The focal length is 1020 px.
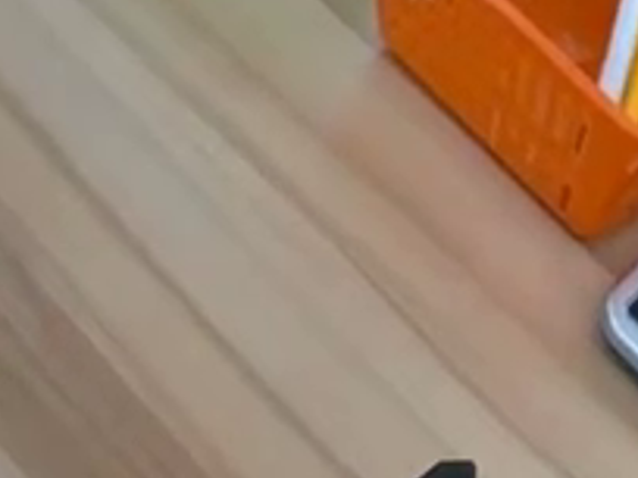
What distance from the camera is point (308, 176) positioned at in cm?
27.6

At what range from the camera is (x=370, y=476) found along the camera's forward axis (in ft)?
0.739

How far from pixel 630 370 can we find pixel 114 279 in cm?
12.6

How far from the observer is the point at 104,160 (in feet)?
0.895

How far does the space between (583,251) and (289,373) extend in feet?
0.286

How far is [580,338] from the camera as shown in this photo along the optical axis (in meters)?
0.251

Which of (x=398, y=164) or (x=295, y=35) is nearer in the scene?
(x=398, y=164)

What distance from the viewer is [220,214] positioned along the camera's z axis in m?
0.266

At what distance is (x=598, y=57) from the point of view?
316 mm

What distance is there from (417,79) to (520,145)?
1.89 inches

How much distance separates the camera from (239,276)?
255 millimetres

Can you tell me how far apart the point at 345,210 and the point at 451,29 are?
2.11 inches

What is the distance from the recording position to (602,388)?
24.3cm

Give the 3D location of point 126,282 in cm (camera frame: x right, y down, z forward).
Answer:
(-4.3, 1.1, 25.2)

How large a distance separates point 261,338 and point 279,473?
3.4cm

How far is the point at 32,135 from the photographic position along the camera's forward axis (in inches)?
10.86

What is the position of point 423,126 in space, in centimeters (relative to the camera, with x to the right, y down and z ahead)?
(3.0, -3.2, 29.1)

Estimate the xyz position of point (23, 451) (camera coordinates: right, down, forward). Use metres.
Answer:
(-0.060, 0.045, 0.224)

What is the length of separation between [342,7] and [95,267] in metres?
0.115
